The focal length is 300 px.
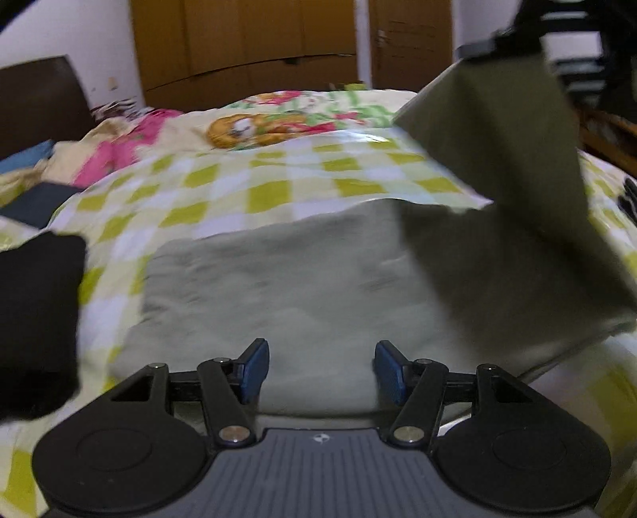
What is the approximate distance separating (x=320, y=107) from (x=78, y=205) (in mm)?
760

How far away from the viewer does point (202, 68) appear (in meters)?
1.632

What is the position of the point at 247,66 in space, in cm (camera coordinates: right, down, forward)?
(-52.3, -150.5, 169.7)

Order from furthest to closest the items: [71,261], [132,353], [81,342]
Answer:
[71,261]
[81,342]
[132,353]

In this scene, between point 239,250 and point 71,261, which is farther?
point 71,261

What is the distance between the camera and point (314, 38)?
1.629 m

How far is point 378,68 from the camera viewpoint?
2237mm

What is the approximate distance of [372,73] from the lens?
2.269 m

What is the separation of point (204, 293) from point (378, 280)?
4.58 inches

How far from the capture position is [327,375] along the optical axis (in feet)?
0.475

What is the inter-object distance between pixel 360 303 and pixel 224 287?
0.092 metres

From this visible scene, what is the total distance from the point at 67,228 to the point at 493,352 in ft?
1.801

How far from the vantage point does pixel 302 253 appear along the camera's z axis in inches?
8.40

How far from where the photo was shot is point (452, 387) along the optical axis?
0.089m

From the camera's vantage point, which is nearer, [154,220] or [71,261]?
[71,261]

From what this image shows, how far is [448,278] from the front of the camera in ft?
0.601

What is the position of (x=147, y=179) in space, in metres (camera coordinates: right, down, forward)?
(-0.317, -0.178, 0.458)

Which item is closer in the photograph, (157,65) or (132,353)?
(132,353)

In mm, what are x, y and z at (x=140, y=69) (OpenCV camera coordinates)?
(-1350, -1553, 1509)

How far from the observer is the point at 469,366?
0.458ft

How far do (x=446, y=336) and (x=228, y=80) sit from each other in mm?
2274

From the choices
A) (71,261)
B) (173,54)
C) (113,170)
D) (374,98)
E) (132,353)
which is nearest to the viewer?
(132,353)

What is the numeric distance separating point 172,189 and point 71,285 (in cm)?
22.5
